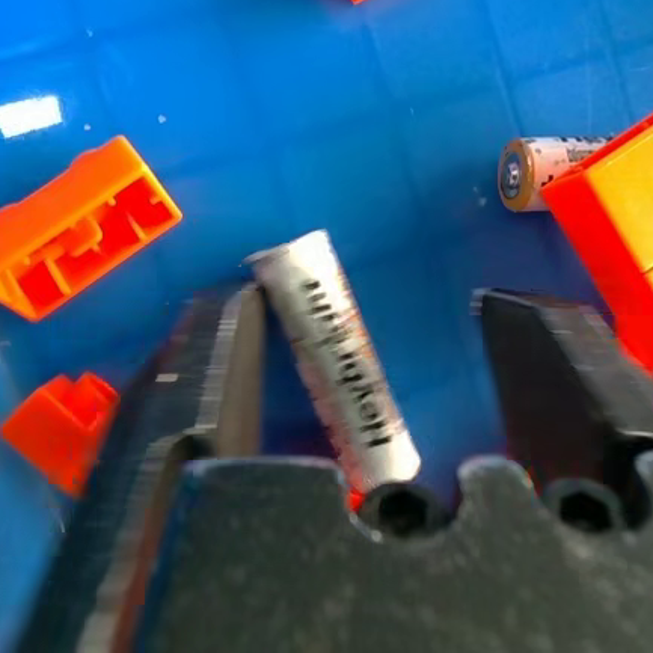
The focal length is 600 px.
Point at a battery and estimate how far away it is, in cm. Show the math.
Pixel: (302, 276)
Edges: (302, 380), (372, 349)
Apparent size = sqrt((372 - 302)^2 + (380 - 349)^2) = 77 px
Real size ≈ 1.4 cm
Depth = focal length * real size / apparent size = 600 * 1.4 / 77 = 10.9 cm
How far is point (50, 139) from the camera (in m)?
0.10
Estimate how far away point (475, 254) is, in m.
0.12
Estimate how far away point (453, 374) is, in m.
0.12
